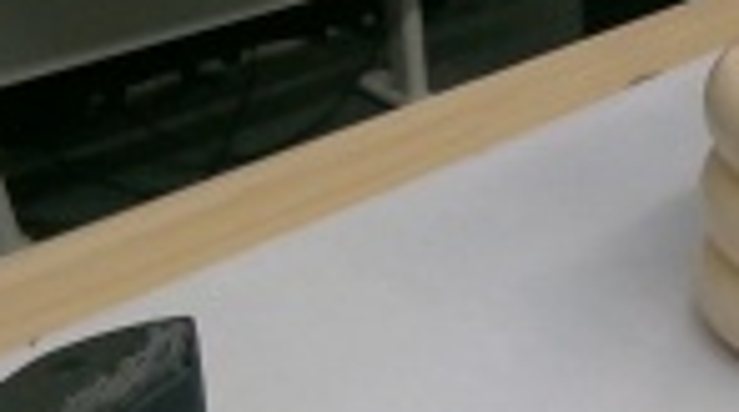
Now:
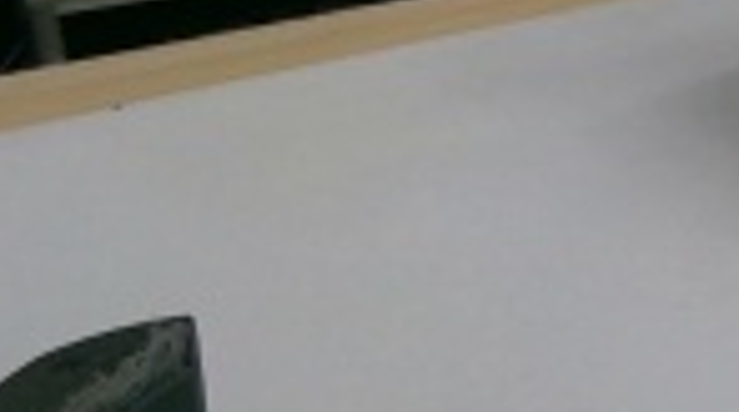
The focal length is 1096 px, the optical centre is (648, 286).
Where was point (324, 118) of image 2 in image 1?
[246, 323]
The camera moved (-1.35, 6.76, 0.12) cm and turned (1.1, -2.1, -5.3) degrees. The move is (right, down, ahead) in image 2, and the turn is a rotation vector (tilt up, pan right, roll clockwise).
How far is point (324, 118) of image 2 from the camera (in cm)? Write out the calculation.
Match in image 1: (246, 323)
Lens distortion: small
Corrected for the turn = (246, 323) rotated by (-1.1, 2.1, 5.3) degrees = (288, 308)
Shift in y = 308 − 118 = 190 px
Pixels from centre = 308 − 286 = 22 px
Depth = (focal length × move down − pixels from centre × move ahead) / shift = (1096 × 6.76 − 22 × 0.12) / 190 = (7408.96 − 2.64) / 190 = 7406.32 / 190 = 39.0 cm
